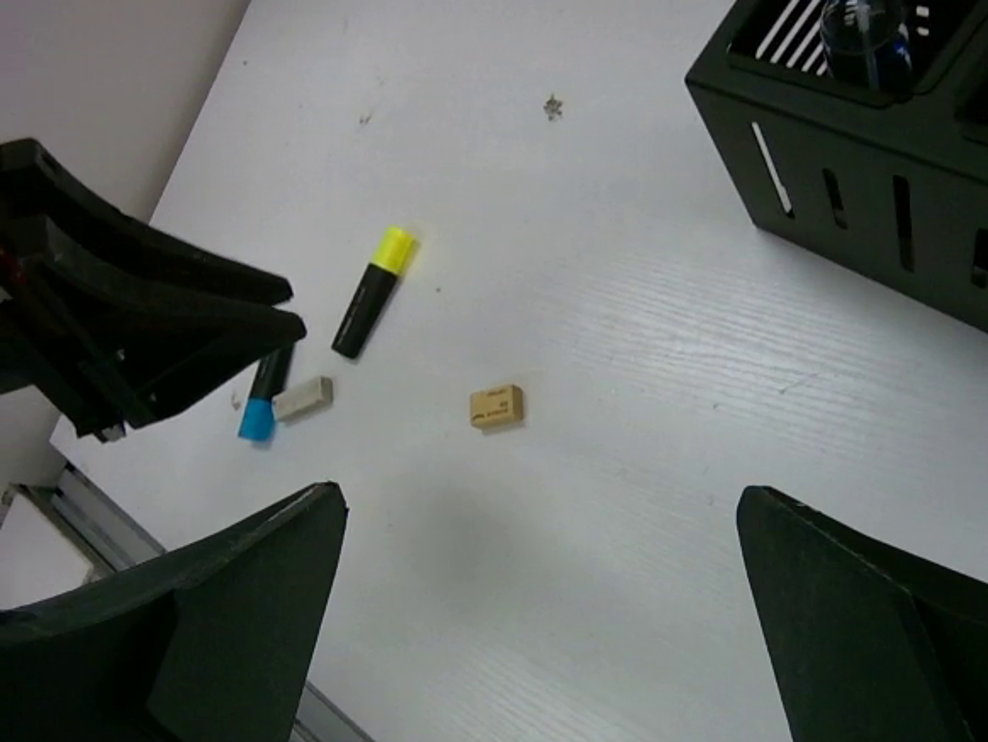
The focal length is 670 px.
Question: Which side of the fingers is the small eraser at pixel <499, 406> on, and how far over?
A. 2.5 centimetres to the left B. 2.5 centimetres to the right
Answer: A

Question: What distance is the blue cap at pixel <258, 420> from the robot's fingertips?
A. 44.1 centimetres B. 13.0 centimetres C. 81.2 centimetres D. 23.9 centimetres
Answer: A

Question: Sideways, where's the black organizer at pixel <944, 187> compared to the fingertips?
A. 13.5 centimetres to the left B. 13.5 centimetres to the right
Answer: B

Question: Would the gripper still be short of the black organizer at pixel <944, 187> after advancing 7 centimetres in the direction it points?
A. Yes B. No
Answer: A

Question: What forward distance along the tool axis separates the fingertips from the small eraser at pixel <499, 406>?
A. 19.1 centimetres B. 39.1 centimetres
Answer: A

